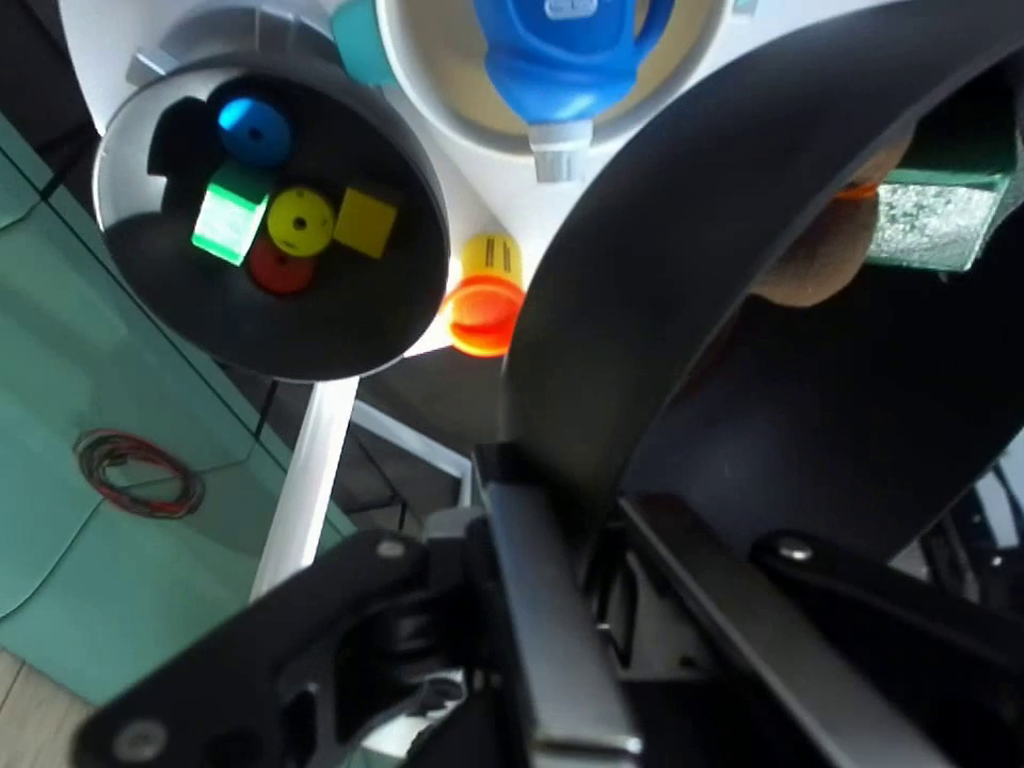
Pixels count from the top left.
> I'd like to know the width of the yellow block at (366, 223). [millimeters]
It measures about 28 mm.
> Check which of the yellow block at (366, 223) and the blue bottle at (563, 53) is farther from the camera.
The yellow block, by depth.
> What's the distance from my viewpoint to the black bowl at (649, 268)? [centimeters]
I'd estimate 12.2 cm.
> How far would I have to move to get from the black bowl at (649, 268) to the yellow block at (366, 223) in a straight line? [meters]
About 0.298 m, straight-line.
